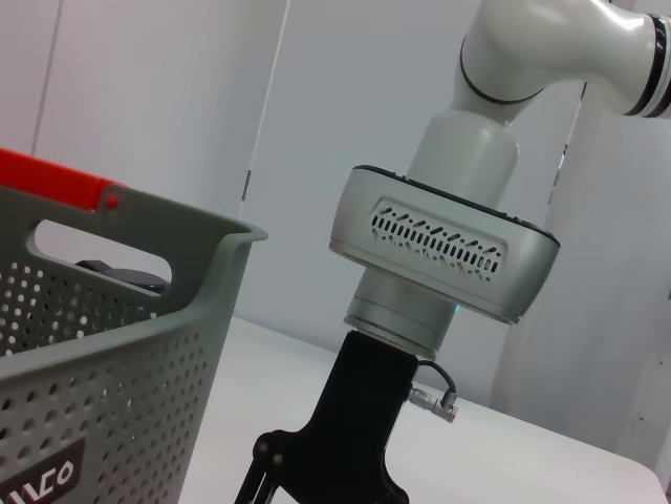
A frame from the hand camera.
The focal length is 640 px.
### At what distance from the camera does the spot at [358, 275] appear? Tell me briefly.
Looks like 0.845 metres.

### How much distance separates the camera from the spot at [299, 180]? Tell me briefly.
Approximately 0.854 metres.

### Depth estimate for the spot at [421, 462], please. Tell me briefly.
Roughly 0.578 metres.

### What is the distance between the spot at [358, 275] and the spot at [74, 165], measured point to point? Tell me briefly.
It's about 0.397 metres.

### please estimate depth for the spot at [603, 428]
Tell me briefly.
Estimated at 0.852 metres.

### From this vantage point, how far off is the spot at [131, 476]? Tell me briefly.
0.296 metres or so.

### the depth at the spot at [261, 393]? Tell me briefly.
0.636 metres from the camera.

